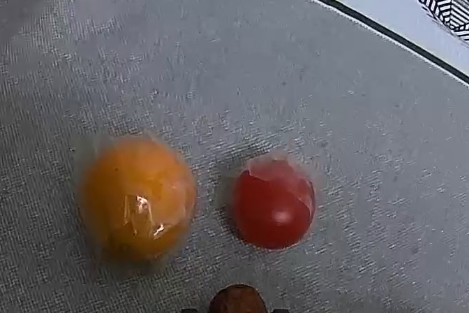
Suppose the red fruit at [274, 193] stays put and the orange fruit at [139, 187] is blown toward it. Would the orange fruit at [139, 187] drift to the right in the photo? yes
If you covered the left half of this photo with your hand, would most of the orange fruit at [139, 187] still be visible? no
